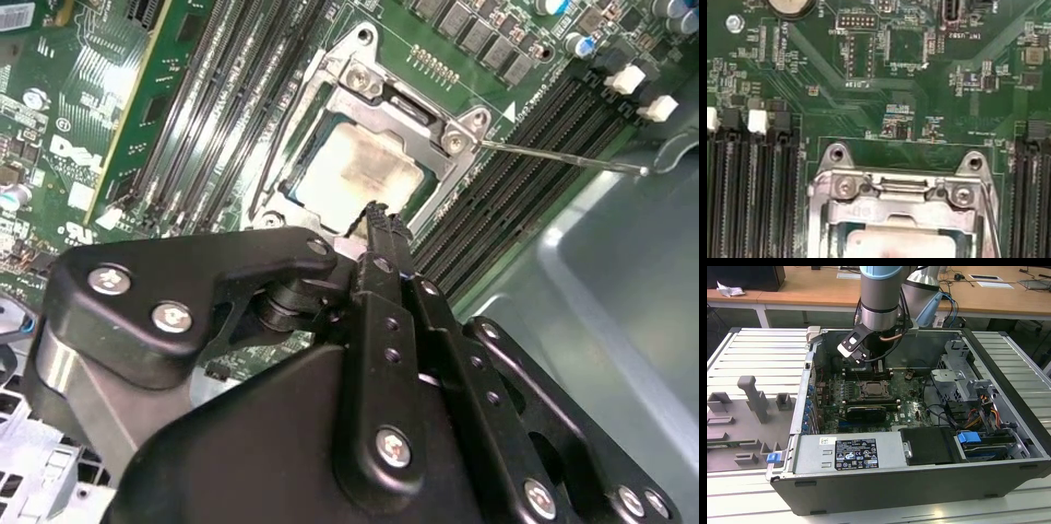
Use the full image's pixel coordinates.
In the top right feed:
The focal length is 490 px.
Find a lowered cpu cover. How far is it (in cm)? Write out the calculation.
Pixel: (896, 193)
Endpoints: (806, 238), (999, 245)
Size in pixels = sqrt((999 - 806)^2 + (245 - 238)^2) = 193 px
Physical size ≈ 7.7 cm
Distance = focal length * physical size / size in pixels = 490 * 7.7 / 193 = 19.5 cm
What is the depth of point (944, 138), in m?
0.198
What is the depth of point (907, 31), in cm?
20.0
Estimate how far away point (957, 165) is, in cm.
19.7
